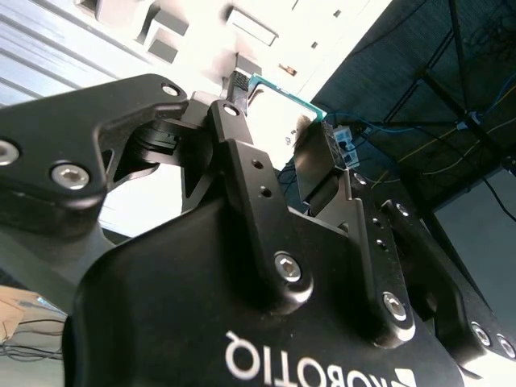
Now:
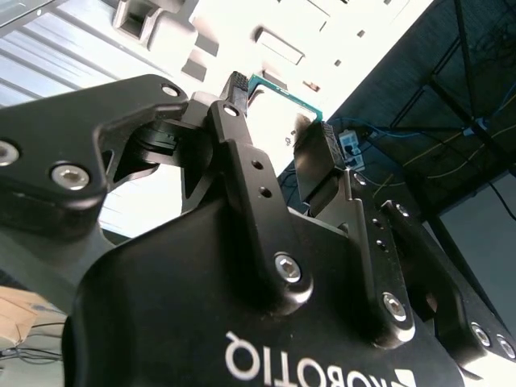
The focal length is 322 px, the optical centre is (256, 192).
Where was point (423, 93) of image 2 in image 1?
[417, 87]
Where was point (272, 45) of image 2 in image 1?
[243, 25]
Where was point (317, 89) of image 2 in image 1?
[294, 73]
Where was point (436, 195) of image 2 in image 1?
[432, 192]
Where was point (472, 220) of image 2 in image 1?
[466, 216]
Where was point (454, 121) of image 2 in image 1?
[448, 115]
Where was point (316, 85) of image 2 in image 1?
[293, 68]
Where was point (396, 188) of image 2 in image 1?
[391, 184]
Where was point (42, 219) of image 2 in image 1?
on the gripper
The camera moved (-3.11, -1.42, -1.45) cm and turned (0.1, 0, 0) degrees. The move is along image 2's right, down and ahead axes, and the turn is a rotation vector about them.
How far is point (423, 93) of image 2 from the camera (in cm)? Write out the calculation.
Same point in image 1: (417, 87)
Lens distortion: small
Corrected for the turn = (417, 87) rotated by (-0.1, 0, 0) degrees = (417, 88)
Shift in x = 417 - 423 = -6 px, too small to triangulate
Estimated depth ≈ 128.7 cm
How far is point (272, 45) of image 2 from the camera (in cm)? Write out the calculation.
Same point in image 1: (243, 25)
Lens distortion: small
Corrected for the turn = (243, 25) rotated by (-0.1, 0, 0) degrees = (243, 26)
Shift in x = 243 - 272 = -29 px
Pixels from centre = 243 - 256 = -13 px
Depth = (focal length * move right - pixels from centre * move ahead) / shift = (322 * (-3.11) - (-13) * (-1.45)) / (-29) = (-1001.42 - 18.85) / (-29) = -1020.27 / (-29) = 35.2 cm
